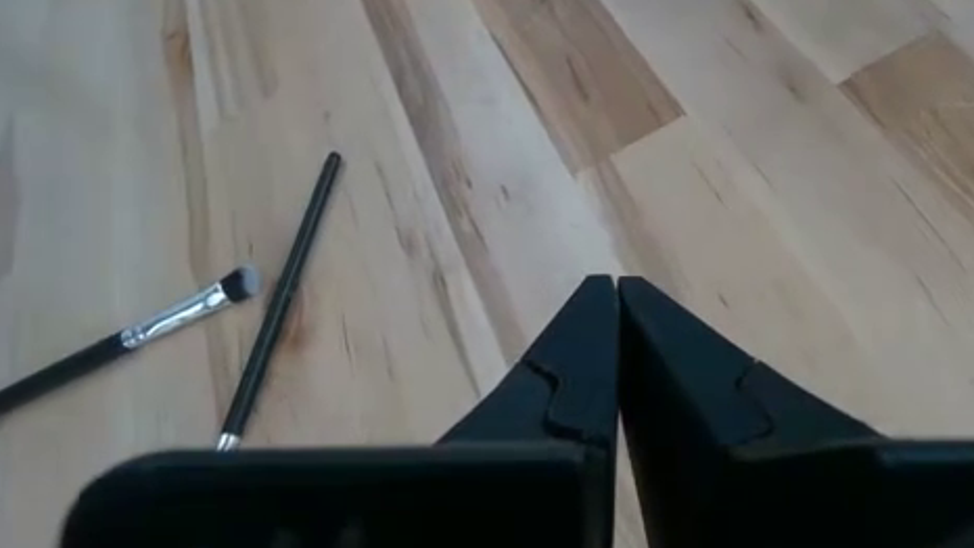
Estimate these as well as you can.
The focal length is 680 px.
Measured sideways from the fingers, the position of the bristled brush located at (235, 289) is 0.125 m to the left.
Seen from the gripper's frame, the fingertips reach the black handle located at (109, 350) by moving 0.172 m to the left, 0.085 m down and 0.110 m forward.
Depth-wise, along the approach, the bristled brush located at (235, 289) lies in front of the fingers by 0.115 m.
